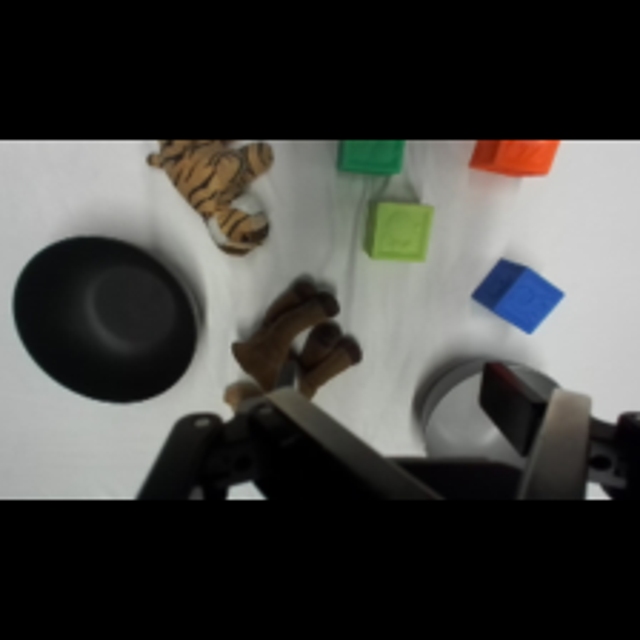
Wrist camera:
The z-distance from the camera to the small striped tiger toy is 0.306 meters.
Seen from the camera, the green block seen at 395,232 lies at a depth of 0.345 meters.
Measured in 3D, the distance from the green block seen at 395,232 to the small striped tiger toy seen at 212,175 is 0.179 meters.
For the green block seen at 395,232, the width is 0.063 meters.
